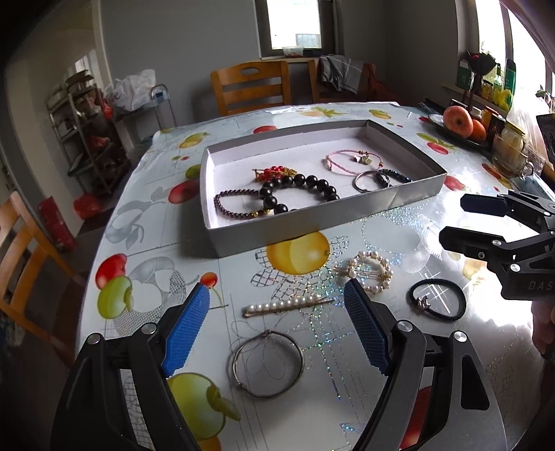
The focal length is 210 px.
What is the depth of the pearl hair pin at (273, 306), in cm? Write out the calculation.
True span: about 6.6 cm
Opposite edges: (242, 313), (326, 296)
Span in the image = sqrt((326 - 242)^2 + (313 - 296)^2) = 86 px
Depth = focal length * true span / span in the image = 210 * 6.6 / 86 = 16.1 cm
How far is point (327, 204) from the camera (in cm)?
17.9
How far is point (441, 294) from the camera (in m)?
0.141
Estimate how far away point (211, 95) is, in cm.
104.1
